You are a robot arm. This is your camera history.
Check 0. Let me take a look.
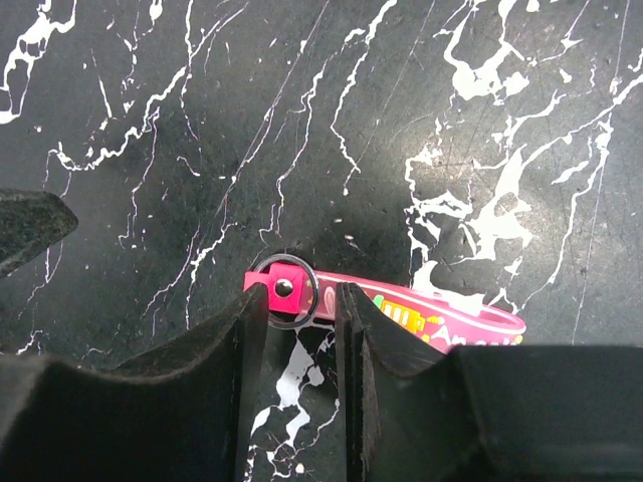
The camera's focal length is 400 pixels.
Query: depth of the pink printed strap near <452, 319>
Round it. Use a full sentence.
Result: The camera sees the pink printed strap near <452, 319> at a depth of 0.14 m.
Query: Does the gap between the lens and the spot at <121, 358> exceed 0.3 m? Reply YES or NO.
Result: NO
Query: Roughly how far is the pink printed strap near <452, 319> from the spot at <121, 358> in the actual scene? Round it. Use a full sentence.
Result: The straight-line distance between the pink printed strap near <452, 319> and the spot at <121, 358> is 0.15 m.
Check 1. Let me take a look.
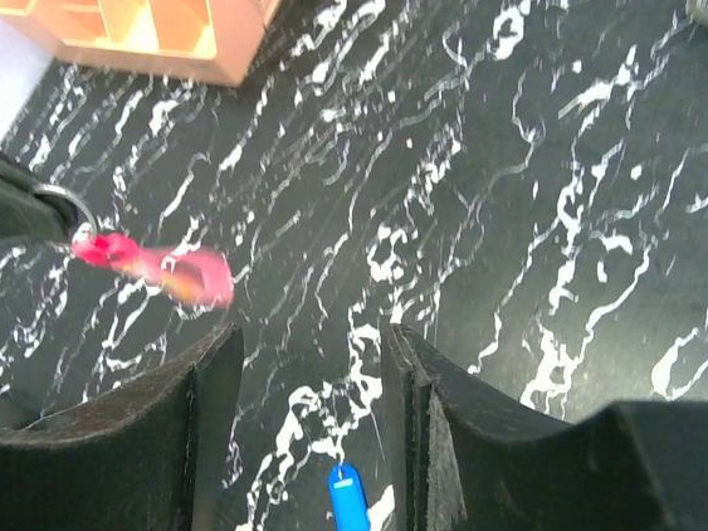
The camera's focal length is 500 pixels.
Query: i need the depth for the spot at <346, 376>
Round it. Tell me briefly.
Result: The spot at <346, 376> is at a depth of 0.35 m.
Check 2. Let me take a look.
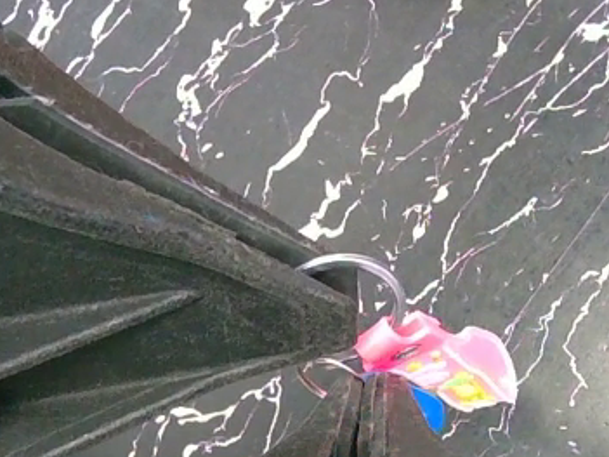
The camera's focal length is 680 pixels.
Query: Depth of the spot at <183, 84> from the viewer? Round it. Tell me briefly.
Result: The depth of the spot at <183, 84> is 0.45 m.
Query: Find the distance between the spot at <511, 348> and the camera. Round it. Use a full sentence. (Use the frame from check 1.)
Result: Seen from the camera, the spot at <511, 348> lies at a depth of 0.31 m.
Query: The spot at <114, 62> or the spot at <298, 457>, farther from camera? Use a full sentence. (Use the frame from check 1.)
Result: Comparing the spot at <114, 62> with the spot at <298, 457>, the object at greater depth is the spot at <114, 62>.
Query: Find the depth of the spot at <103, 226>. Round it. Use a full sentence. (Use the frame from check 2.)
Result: The camera is separated from the spot at <103, 226> by 0.10 m.
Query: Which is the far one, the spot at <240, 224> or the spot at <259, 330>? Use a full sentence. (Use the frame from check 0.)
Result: Of the spot at <240, 224> and the spot at <259, 330>, the one sitting further away is the spot at <240, 224>.
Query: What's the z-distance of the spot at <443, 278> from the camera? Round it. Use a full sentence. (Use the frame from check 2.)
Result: In camera coordinates, the spot at <443, 278> has a depth of 0.33 m.
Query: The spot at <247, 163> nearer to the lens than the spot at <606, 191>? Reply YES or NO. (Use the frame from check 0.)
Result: NO
